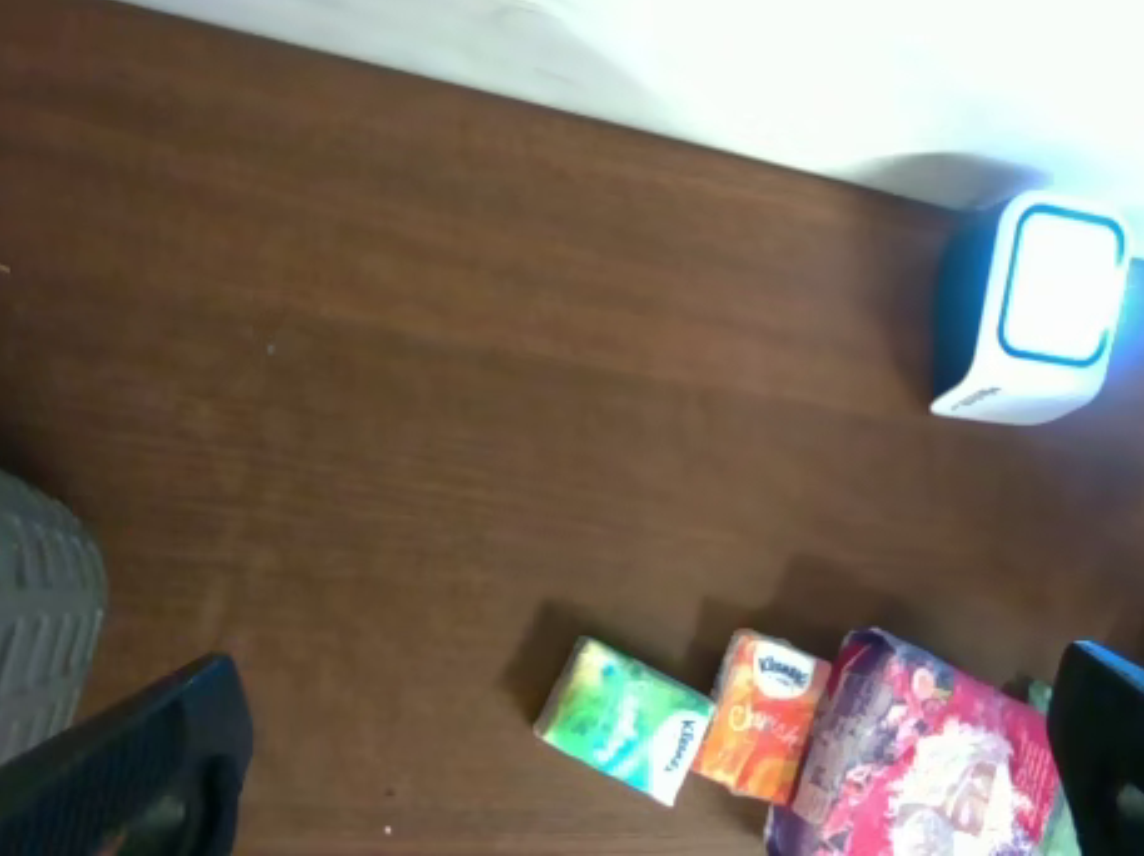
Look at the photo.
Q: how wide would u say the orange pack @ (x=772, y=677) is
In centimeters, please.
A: About 4.8 centimeters, judging by the image.
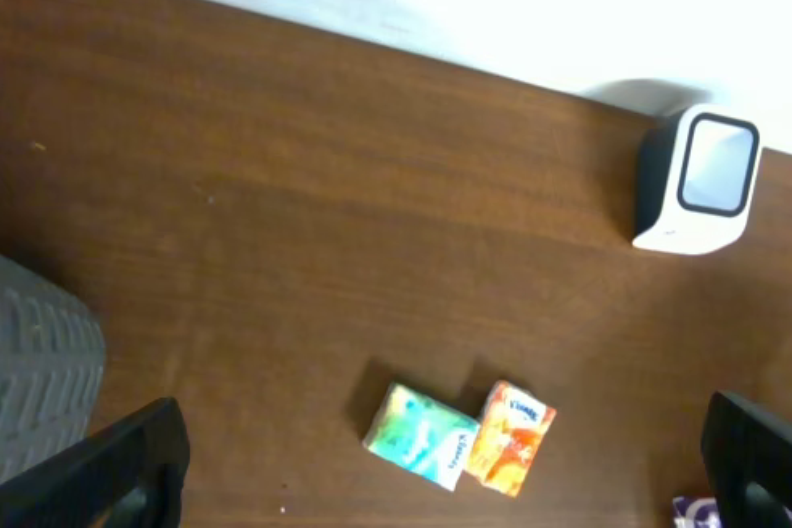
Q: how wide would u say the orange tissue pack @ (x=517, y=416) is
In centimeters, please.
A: About 4.7 centimeters, judging by the image.
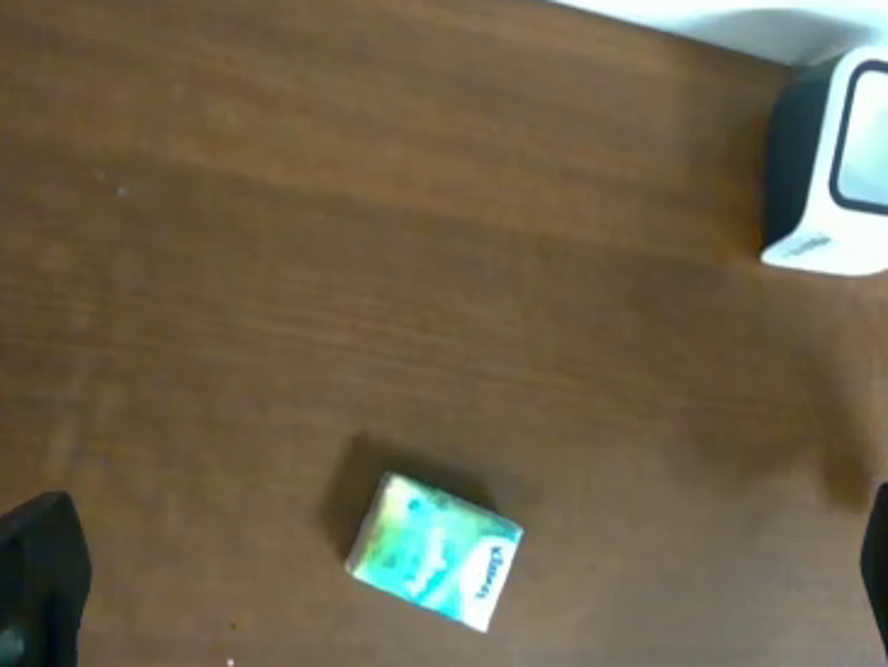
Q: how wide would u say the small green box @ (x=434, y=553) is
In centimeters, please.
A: About 5.3 centimeters, judging by the image.
